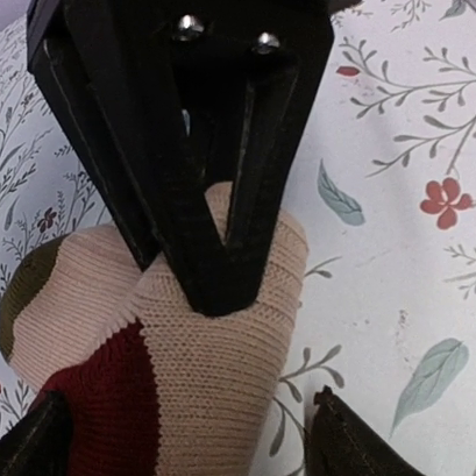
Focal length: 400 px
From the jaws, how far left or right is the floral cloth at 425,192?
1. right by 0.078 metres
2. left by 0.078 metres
1

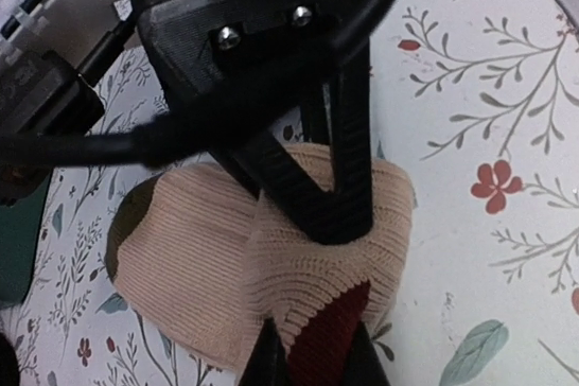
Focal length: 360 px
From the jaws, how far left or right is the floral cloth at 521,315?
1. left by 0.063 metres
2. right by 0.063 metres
2

